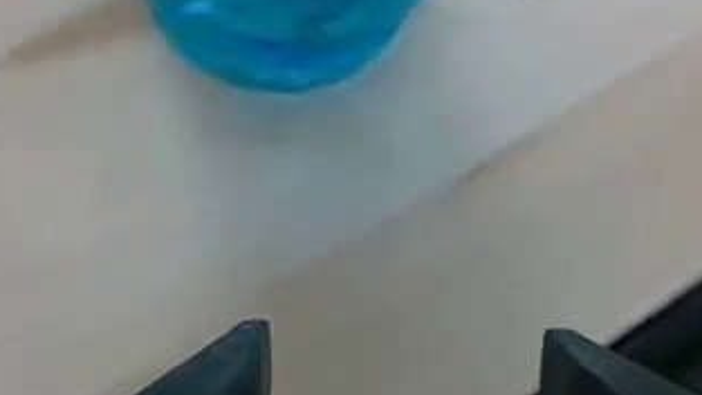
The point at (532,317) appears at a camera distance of 0.170 meters.
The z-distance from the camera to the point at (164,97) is 0.163 meters.
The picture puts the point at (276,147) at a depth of 0.166 meters.
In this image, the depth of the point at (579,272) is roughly 0.173 meters.
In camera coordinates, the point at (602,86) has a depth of 0.179 meters.
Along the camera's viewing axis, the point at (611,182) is 0.177 meters out.
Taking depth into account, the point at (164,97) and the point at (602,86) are 0.104 meters apart.
